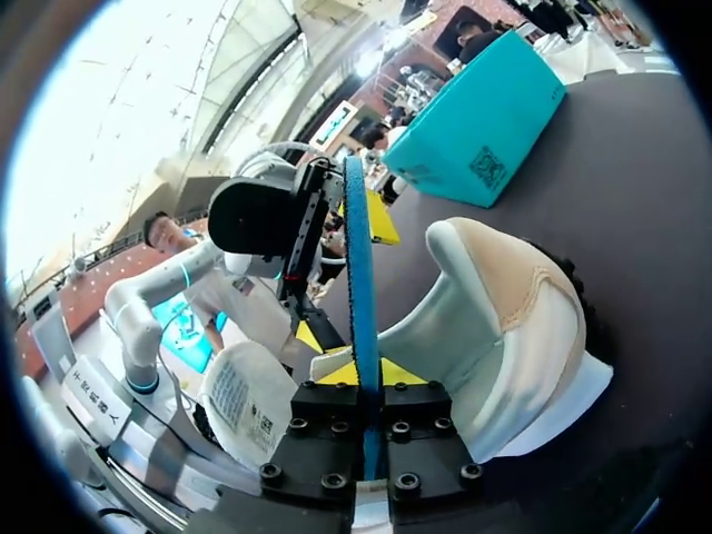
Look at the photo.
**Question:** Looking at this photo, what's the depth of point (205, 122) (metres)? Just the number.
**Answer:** 3.505

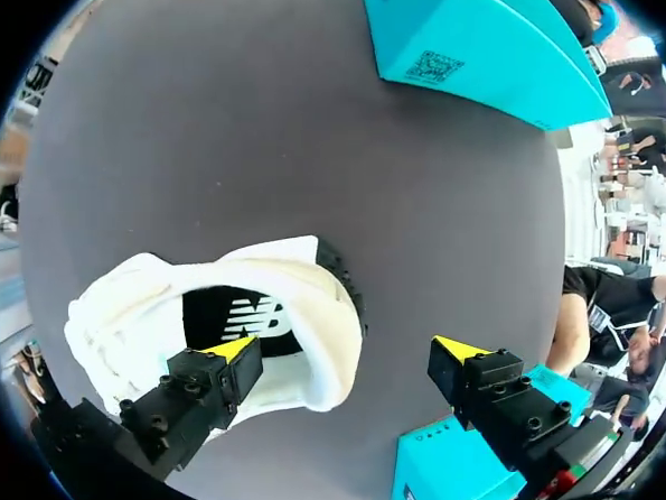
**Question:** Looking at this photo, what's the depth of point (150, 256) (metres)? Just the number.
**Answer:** 0.158

